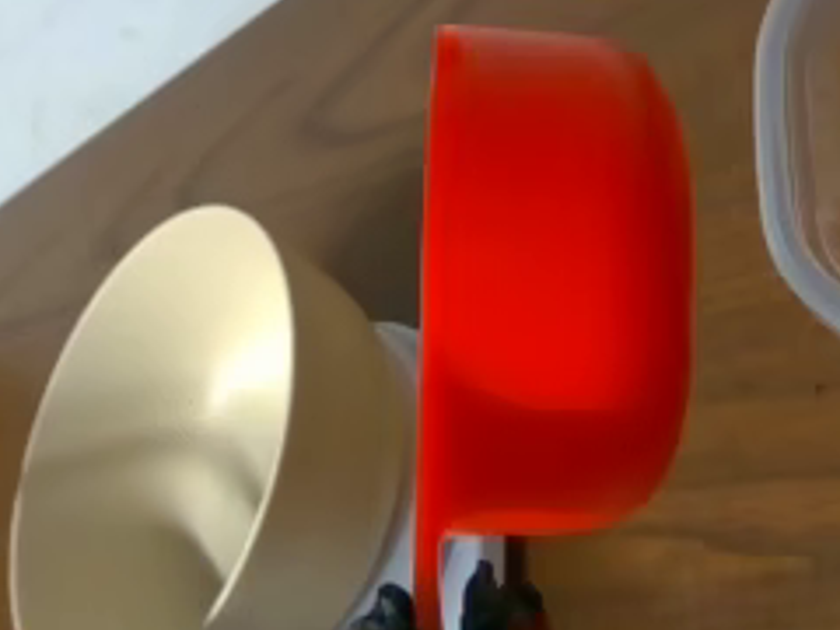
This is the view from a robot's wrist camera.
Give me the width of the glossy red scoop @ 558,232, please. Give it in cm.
2.2 cm

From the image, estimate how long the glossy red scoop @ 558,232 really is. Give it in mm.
42 mm

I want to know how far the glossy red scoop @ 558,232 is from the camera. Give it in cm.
8.9 cm

